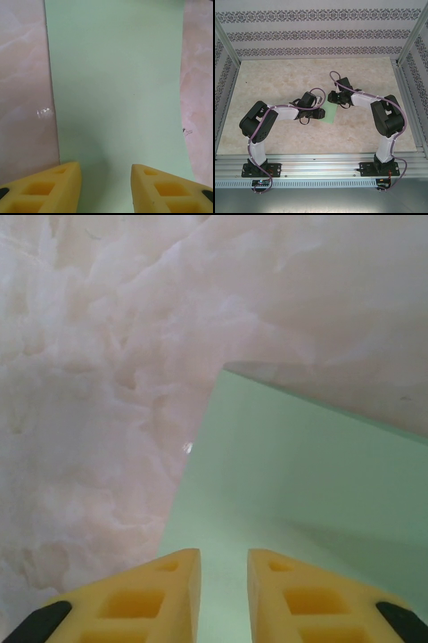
Prompt: Could you estimate how far point (352,269) is from the camera? Give it in centimetres. No need to be exact.
Response: Point (352,269) sits about 11 cm away.

Prompt: Tell me which of point (328,455) and point (295,579) sits nearer to the lens.
Response: Looks like point (295,579).

Prompt: How much distance separates the camera from the paper at (330,483)? Give it in centimetres. No need to be exact.
Response: Its depth is about 11 cm.

Prompt: Quick one: how much further out is point (131,564) than point (318,374)? Give it in centimetres. No need to be exact.
Response: Point (131,564) is 4 cm farther back.

